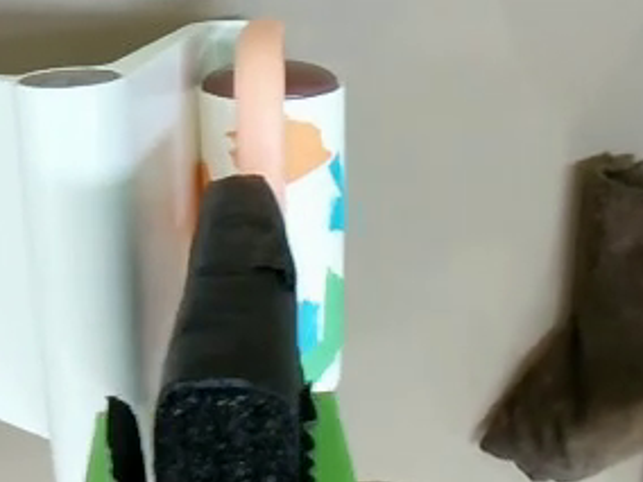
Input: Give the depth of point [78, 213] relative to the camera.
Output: Close to 165 mm.
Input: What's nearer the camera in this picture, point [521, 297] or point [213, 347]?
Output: Point [213, 347], it seems.
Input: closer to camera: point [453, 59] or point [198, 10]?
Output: point [198, 10]
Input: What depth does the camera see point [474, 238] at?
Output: The depth is 351 mm.
